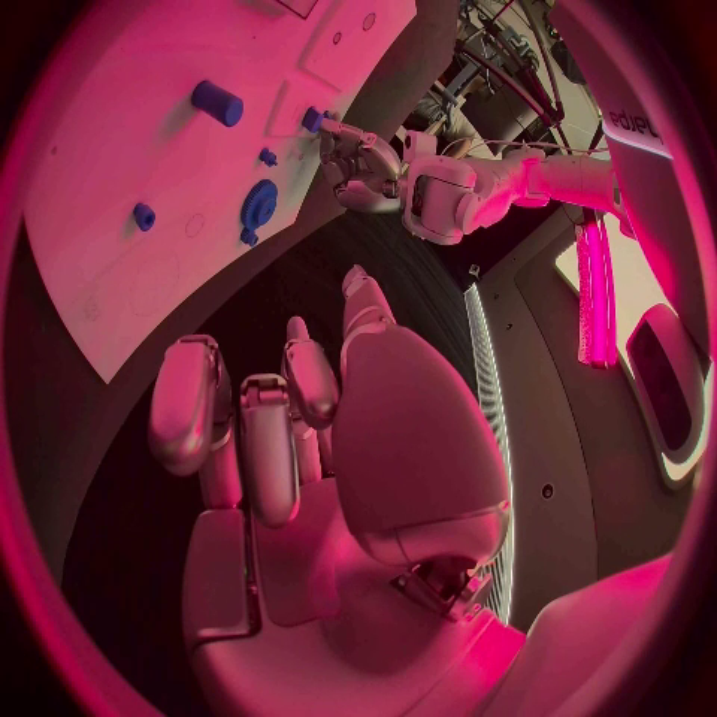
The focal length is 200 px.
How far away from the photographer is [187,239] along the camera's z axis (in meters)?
0.152

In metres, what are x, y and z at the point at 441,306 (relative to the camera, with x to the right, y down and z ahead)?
(0.893, -0.406, 1.881)

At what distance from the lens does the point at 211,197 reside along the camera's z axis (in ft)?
0.489

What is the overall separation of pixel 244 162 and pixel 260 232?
0.459ft

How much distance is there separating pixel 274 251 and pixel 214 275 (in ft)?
0.643

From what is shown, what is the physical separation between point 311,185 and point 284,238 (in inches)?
4.61

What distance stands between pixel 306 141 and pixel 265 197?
0.313 feet

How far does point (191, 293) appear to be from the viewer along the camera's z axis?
21.2 centimetres

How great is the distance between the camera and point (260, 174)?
0.193m

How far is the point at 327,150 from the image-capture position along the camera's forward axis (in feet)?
0.753

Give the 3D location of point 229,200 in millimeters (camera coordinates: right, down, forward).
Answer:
(-140, -143, 177)

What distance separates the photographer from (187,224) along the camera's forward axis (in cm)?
14.0

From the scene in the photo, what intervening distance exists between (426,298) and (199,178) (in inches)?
69.90

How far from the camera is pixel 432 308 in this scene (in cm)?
171.0

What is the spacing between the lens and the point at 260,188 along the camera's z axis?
0.203 m

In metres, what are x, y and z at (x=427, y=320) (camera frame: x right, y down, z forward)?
(0.615, -0.241, 1.560)

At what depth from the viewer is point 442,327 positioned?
1.736m
